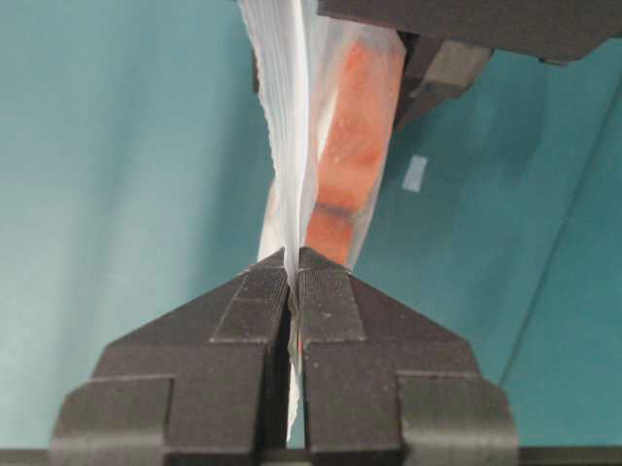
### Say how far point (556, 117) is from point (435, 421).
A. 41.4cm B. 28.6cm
B

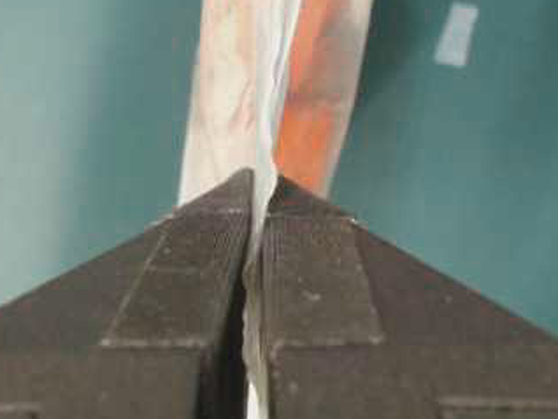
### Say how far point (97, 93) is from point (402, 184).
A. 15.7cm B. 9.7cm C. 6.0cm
B

